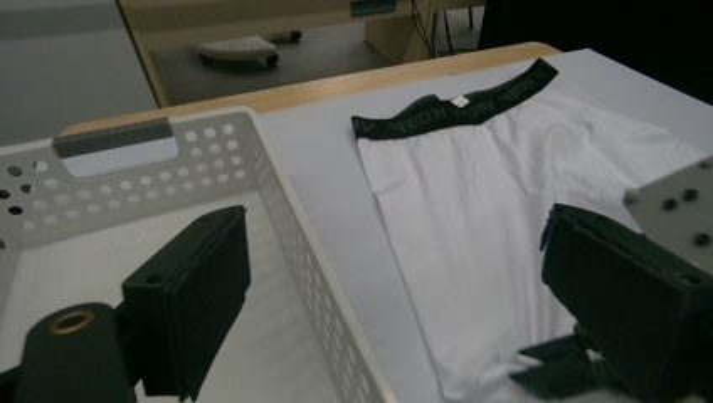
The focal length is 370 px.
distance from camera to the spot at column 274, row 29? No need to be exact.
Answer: about 1396 mm
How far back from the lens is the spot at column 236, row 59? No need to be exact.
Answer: about 1789 mm
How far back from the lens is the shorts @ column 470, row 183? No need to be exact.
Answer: about 366 mm
